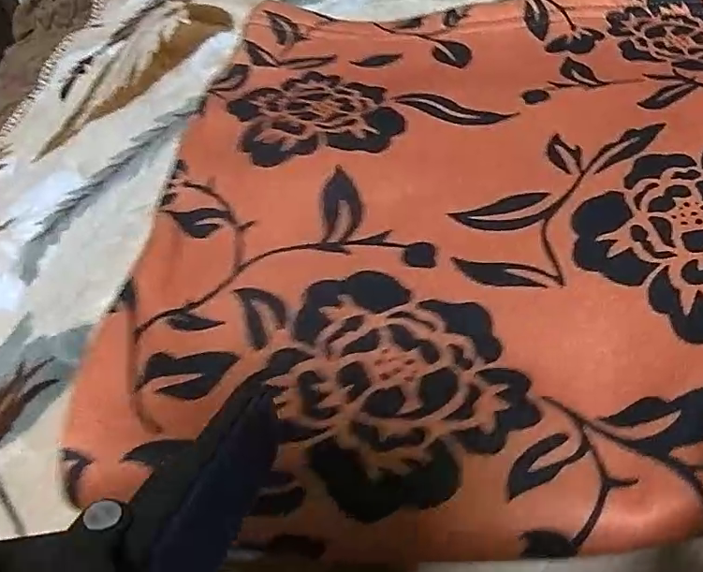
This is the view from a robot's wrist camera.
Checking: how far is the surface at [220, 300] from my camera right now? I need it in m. Depth: 0.175 m.
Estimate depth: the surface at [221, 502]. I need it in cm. Approximately 9.6 cm.
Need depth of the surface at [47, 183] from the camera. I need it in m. I'd say 0.333 m.
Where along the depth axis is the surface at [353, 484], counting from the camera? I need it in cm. That's 12.9 cm.
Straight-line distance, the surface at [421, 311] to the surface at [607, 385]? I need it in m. Looks like 0.054 m.
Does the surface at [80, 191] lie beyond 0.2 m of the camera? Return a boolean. True
